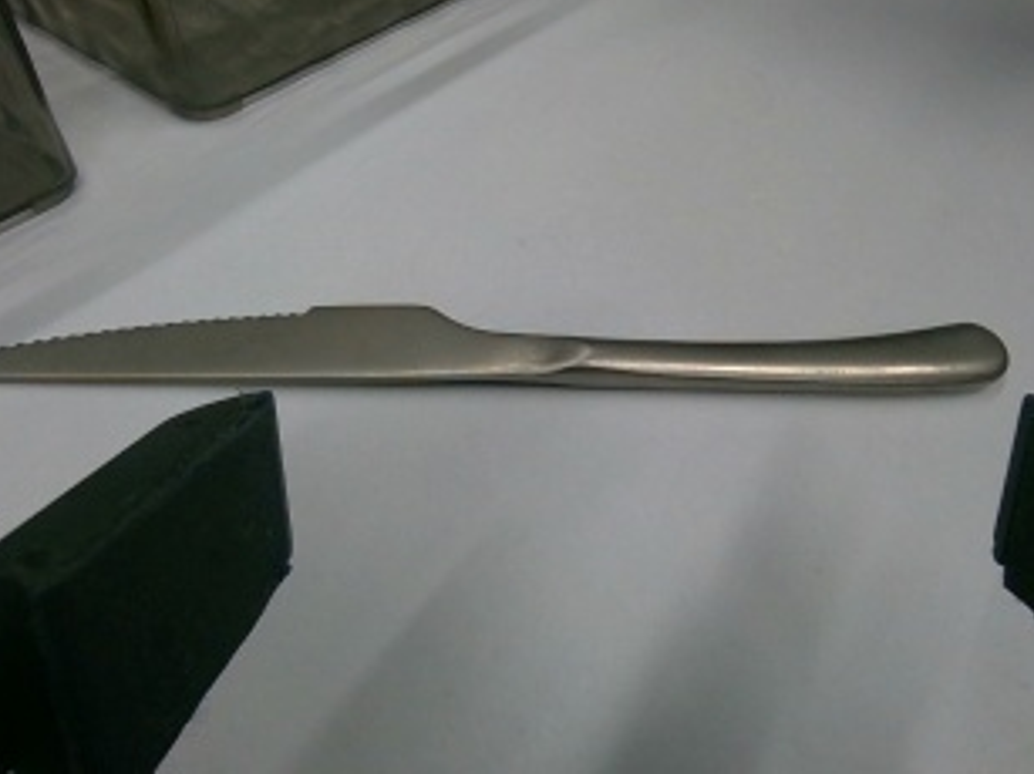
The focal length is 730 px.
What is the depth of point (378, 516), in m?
0.134
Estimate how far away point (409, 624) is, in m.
0.123
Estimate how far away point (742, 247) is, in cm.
19.7
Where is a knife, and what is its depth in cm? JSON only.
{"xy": [503, 355], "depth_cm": 15.7}
